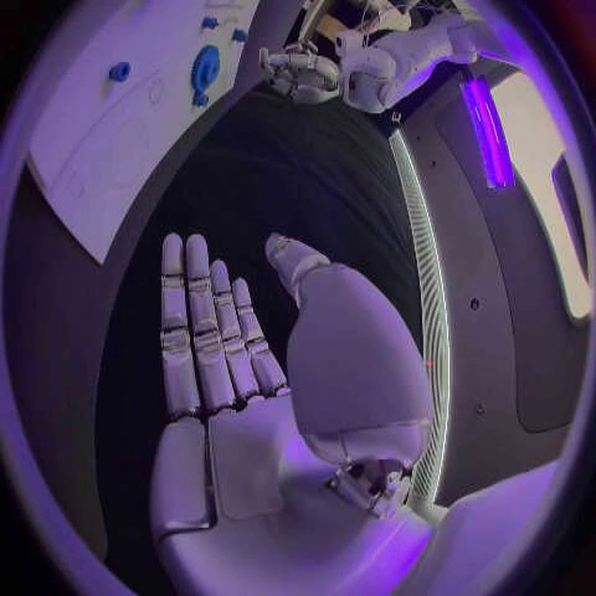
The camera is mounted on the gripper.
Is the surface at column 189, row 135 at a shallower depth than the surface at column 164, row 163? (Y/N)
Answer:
N
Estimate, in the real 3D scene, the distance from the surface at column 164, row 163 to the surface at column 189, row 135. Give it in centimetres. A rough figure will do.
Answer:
7 centimeters
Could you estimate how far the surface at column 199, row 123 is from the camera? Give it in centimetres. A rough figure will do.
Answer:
22 centimeters
